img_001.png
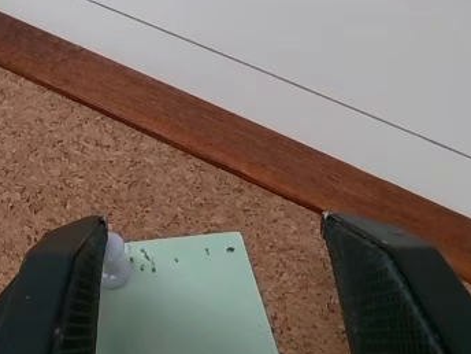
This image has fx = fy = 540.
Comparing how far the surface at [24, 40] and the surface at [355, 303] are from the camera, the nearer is the surface at [355, 303].
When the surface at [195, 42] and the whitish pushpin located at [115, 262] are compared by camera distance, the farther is the surface at [195, 42].
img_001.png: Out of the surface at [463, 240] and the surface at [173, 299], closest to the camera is the surface at [173, 299].
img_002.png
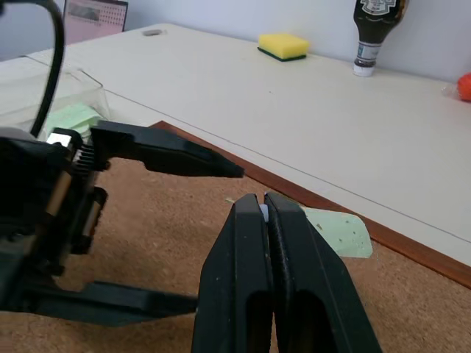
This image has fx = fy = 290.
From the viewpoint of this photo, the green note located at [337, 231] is 0.142 metres away.
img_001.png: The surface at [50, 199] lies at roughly 0.119 metres from the camera.
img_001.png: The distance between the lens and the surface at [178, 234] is 0.122 metres.
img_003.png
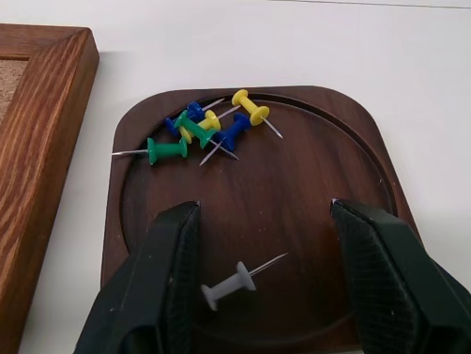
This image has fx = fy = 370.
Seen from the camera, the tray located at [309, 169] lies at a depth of 0.122 metres.
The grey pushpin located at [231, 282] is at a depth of 0.097 metres.
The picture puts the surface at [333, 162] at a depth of 0.124 metres.
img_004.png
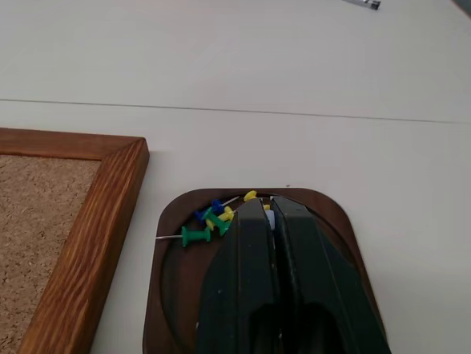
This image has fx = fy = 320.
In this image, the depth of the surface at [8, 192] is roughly 0.148 metres.
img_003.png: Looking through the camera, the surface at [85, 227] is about 0.113 metres away.
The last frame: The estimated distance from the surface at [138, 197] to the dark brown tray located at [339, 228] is 0.101 metres.
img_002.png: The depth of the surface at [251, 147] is 0.333 metres.
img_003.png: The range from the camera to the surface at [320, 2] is 0.196 metres.
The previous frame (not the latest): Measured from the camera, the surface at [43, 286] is 0.102 metres away.
